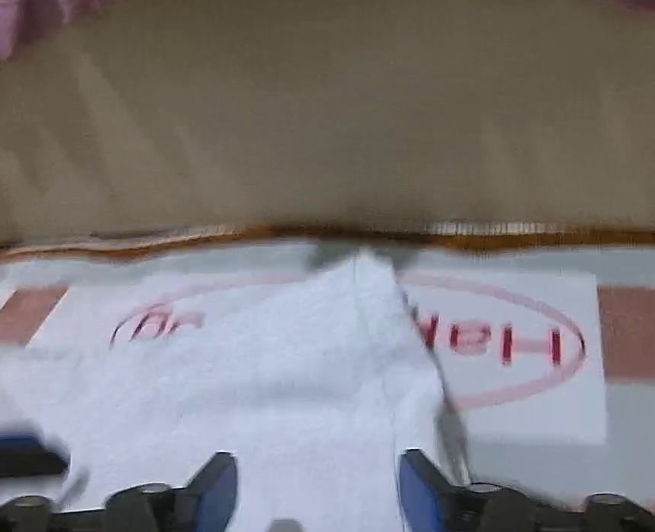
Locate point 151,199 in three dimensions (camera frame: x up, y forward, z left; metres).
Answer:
(0.053, 0.420, 0.134)

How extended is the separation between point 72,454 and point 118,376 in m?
0.054

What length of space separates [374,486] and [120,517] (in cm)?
14.6

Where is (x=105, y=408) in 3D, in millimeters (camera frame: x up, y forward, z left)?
(-74, 281, 120)

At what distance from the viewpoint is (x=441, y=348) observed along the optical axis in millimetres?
274

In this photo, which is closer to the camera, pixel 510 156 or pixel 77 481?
pixel 77 481

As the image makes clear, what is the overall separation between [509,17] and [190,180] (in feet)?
0.795

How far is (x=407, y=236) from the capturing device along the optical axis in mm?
353

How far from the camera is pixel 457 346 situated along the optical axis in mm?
273

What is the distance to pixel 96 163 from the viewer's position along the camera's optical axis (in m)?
0.412

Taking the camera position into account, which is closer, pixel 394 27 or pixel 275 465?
pixel 275 465

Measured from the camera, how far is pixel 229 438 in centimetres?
24.5

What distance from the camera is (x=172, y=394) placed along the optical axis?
27.6cm

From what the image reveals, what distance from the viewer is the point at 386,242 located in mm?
353

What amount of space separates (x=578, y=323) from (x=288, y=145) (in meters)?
0.203

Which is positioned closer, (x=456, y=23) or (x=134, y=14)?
(x=456, y=23)

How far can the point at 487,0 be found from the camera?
0.256 m
